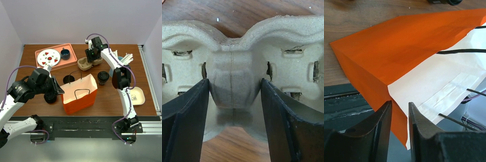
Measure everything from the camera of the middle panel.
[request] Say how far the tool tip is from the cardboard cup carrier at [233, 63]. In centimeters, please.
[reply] It's 3 cm.
